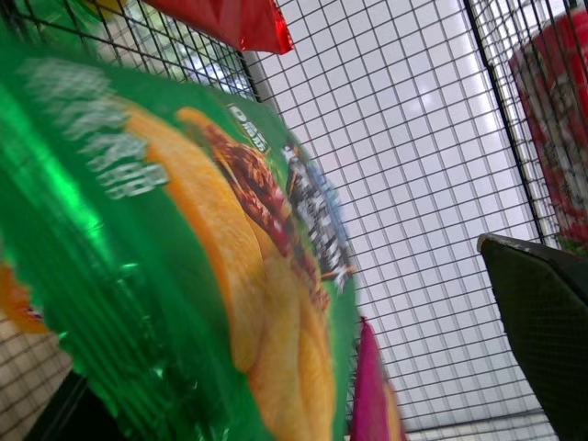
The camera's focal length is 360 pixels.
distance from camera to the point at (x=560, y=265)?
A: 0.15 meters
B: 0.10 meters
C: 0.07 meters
C
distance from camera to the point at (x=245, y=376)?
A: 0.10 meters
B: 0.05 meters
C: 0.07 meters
C
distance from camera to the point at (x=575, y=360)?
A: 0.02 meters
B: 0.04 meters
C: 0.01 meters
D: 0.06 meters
D
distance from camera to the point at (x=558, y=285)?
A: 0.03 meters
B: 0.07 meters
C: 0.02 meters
B
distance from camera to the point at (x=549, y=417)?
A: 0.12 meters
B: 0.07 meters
B
